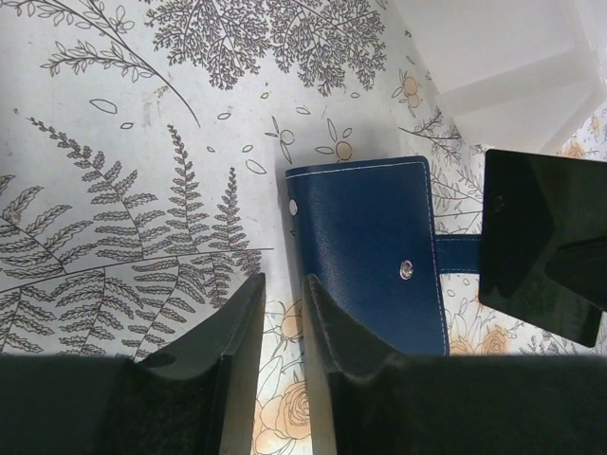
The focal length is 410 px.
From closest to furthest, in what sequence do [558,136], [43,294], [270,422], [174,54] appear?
[43,294], [174,54], [270,422], [558,136]

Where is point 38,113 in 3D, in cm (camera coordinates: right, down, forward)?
(-8.3, -3.6, 12.4)

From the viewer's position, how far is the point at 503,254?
193 millimetres

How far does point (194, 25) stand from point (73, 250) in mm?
93

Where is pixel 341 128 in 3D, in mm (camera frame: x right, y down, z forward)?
(18, -46, 192)

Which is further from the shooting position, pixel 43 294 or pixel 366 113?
pixel 366 113

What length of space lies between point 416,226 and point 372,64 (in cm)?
8.3

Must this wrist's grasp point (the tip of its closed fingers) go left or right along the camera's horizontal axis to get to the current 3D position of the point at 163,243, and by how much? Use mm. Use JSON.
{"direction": "left", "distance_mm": 43}

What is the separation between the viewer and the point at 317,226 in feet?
0.542

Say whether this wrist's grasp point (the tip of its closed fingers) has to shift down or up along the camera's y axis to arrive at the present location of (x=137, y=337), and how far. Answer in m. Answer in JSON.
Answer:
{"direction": "down", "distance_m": 0.018}

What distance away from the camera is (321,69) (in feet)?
0.611

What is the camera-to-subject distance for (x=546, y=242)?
6.94 inches

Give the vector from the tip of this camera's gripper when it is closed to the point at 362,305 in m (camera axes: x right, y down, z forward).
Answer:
(0.032, 0.013, 0.027)

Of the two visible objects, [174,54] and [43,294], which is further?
[174,54]

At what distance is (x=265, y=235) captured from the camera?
169mm

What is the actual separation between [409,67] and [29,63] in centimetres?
17.4

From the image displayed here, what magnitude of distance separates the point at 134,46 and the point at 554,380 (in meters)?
0.153

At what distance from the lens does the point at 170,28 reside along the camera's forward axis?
14.7cm

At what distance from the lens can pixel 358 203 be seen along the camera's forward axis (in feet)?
0.576

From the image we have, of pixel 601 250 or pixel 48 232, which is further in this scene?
pixel 601 250

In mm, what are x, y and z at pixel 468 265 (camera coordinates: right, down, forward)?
(83, 19, 208)

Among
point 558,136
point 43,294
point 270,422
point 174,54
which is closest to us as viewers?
point 43,294

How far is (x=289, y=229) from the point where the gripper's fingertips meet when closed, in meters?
0.033

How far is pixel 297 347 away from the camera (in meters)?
0.177

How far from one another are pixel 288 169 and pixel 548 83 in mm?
120

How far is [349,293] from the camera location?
0.172 meters

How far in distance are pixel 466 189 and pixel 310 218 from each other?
0.126m
